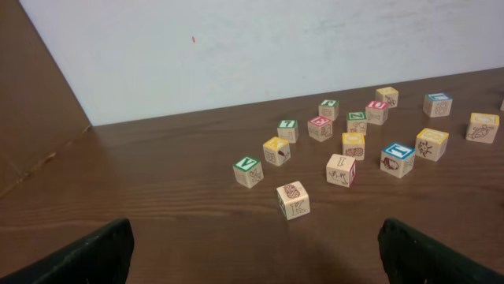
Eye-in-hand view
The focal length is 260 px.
1. Is the block at (293, 194) found on the right side of the jaws from the camera's view? Yes or no?
Yes
2. does the gripper need to shift left to line up with the cube at (483, 125)
Yes or no?
No
3. if the hand moves 10 in straight ahead, does it still fall short of the block at (293, 194)
Yes or no?
No
